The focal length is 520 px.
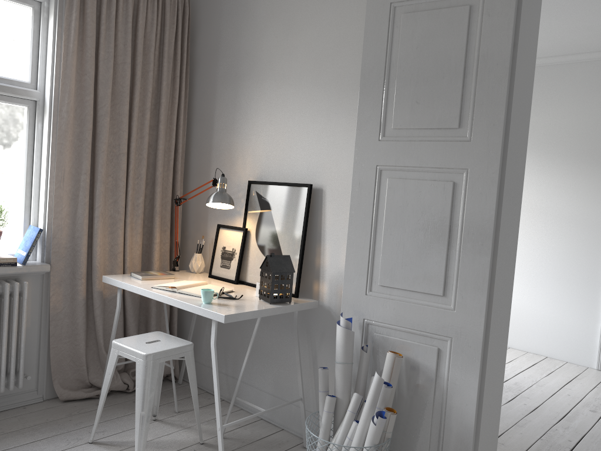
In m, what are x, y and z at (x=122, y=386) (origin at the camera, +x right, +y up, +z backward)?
(-1.10, -1.00, -3.22)

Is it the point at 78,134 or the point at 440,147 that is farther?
the point at 78,134

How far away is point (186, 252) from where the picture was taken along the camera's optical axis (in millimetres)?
3592

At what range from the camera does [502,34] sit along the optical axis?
82.8 inches

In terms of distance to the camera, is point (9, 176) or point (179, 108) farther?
point (179, 108)

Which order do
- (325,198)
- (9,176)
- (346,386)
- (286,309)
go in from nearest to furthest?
(346,386), (286,309), (325,198), (9,176)

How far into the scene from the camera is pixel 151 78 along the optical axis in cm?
330

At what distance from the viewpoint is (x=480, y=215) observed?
2.15 metres

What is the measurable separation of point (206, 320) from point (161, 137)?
1.23 meters

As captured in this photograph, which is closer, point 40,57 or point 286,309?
point 286,309

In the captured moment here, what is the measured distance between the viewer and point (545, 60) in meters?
4.85

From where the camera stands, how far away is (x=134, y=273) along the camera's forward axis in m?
3.02

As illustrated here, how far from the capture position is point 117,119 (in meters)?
3.16

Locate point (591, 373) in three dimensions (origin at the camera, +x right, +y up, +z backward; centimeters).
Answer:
(251, -129, -448)

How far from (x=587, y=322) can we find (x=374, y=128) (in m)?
3.43

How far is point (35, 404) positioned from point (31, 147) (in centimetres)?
149

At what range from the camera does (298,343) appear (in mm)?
2797

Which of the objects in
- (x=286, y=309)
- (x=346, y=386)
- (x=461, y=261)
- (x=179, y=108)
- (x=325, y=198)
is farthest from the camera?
(x=179, y=108)

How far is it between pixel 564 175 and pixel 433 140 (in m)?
3.15

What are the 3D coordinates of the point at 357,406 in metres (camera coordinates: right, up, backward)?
(0.25, -0.79, -2.26)

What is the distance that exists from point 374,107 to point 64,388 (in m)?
2.40

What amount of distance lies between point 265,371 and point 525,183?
333 cm

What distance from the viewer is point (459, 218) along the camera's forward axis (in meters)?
2.20
